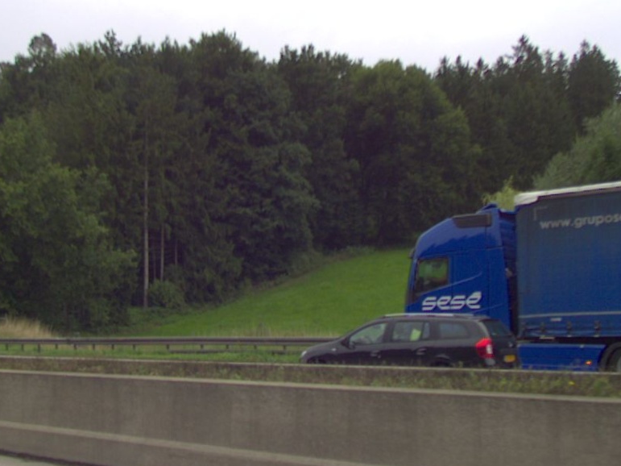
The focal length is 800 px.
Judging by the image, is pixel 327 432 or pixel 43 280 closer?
pixel 327 432

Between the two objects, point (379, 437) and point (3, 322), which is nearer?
point (379, 437)

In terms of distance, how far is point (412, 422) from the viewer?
20.8 ft

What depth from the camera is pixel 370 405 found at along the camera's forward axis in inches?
257

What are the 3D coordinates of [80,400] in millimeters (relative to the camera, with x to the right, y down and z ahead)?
(-2554, 1787, 8531)

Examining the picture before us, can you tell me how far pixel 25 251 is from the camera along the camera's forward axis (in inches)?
2313

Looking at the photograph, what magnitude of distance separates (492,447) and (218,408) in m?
2.64

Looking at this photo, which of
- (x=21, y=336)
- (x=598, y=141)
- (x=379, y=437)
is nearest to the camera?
(x=379, y=437)

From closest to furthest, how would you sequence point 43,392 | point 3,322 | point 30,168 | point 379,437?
point 379,437
point 43,392
point 3,322
point 30,168

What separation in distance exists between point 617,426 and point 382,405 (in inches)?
68.9

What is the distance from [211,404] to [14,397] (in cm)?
313

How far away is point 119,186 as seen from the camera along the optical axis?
74213 mm

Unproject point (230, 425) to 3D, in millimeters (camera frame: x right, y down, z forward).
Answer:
(-745, 1723, 7288)

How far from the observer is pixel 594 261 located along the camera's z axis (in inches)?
681

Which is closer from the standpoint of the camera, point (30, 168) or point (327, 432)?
point (327, 432)

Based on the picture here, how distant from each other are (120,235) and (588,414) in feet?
236

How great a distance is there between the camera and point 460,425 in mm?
6157

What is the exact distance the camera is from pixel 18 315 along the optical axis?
181 ft

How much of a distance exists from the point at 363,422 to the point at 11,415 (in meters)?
4.81

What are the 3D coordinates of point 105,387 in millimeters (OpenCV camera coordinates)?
(-2217, 1603, 8366)

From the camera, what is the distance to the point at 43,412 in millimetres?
8818

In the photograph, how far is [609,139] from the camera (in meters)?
35.0

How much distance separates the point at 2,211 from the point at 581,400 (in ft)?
176
